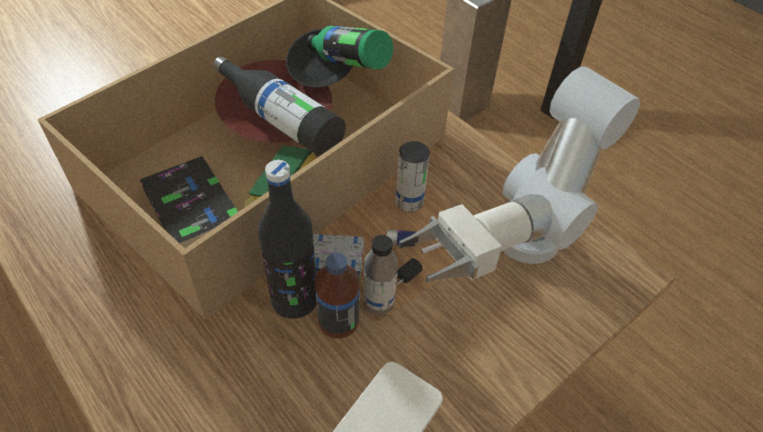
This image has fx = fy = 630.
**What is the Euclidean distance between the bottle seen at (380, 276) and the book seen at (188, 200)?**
The real-world distance between the bottle seen at (380, 276) and the book seen at (188, 200) is approximately 16.0in.

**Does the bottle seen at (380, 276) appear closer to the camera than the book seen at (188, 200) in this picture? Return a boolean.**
True

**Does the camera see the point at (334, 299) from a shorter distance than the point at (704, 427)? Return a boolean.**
True

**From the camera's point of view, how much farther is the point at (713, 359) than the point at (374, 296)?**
Seen from the camera, the point at (713, 359) lies further off than the point at (374, 296) by about 36.7in.

